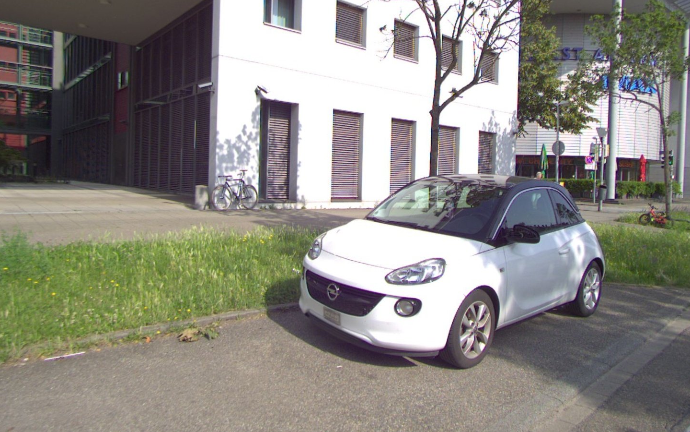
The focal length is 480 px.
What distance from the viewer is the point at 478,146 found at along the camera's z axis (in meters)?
20.4

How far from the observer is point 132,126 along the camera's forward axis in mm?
23455

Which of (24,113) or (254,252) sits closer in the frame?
(254,252)

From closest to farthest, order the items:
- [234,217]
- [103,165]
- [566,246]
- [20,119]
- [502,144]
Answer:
[566,246] → [234,217] → [502,144] → [103,165] → [20,119]

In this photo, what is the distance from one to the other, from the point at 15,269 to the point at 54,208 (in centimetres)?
768

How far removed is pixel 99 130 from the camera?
28.7m

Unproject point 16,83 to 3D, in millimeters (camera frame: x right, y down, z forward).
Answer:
(-26967, -10432, 37523)

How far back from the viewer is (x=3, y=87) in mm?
38290

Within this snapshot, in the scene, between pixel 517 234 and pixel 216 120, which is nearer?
pixel 517 234

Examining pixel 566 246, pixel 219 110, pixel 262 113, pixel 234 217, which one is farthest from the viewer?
pixel 262 113

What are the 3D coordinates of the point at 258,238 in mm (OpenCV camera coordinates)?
(-1275, 308, 6957)

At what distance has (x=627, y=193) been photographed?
35.6 m

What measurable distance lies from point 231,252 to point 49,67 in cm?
4187

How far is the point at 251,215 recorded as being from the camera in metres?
11.8

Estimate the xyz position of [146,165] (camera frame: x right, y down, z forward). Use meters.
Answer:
(-9.40, -2.32, 22.17)

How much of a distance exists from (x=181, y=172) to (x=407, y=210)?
51.5 ft

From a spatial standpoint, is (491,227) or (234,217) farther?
(234,217)

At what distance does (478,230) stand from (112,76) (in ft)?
90.2

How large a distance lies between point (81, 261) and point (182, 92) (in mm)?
14475

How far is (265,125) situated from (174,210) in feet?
13.1

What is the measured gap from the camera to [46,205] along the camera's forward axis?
11.9 m

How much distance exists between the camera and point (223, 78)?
12.7 m

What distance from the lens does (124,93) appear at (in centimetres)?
2479
